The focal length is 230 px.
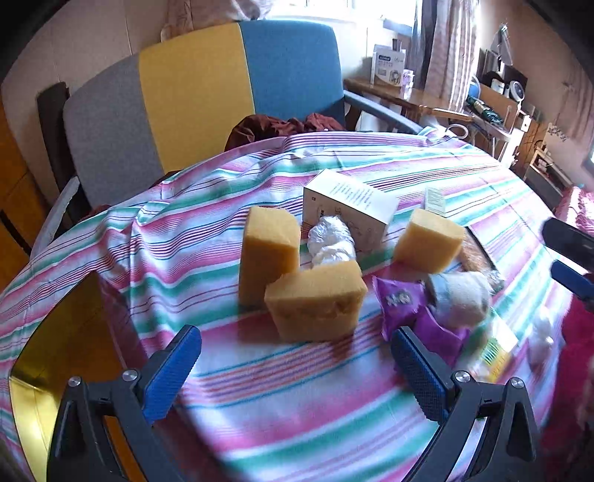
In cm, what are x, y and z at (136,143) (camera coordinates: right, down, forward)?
(-56.6, -41.4, 59.0)

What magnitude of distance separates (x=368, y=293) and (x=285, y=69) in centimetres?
82.8

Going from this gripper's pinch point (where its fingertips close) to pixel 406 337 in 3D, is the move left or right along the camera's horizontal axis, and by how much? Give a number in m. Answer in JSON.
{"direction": "right", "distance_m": 0.052}

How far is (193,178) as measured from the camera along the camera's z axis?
382 mm

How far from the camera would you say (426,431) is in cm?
12.6

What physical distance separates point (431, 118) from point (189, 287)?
1.145m

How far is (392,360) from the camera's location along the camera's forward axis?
0.172m

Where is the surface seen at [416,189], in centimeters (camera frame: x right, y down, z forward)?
(19.6, -11.3, 31.9)

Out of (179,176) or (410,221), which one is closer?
(410,221)

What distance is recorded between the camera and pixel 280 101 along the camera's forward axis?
687 millimetres

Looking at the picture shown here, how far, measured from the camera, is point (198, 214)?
28.8cm

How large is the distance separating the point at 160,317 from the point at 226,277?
0.262 ft

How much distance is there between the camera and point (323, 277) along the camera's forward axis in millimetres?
163

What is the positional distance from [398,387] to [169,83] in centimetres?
93.5

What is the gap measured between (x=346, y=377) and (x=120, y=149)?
930 millimetres

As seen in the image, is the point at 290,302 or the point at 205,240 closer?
the point at 290,302

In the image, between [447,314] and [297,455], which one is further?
[447,314]

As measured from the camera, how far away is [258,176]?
0.314m

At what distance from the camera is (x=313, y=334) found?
178 millimetres

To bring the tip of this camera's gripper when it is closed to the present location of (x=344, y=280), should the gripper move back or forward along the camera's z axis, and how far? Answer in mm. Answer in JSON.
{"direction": "forward", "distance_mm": 29}

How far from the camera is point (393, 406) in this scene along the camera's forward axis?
0.146 m

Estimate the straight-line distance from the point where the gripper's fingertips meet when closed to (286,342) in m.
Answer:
0.066

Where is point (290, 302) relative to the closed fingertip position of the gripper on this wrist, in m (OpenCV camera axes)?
(-0.003, -0.005, 0.025)

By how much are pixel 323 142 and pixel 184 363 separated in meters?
0.389

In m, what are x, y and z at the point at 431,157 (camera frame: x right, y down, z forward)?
(0.298, -0.223, 0.397)

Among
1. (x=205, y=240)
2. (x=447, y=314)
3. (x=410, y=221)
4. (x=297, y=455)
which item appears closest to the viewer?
(x=297, y=455)

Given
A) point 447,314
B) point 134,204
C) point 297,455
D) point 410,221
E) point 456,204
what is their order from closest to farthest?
point 297,455 → point 447,314 → point 410,221 → point 456,204 → point 134,204
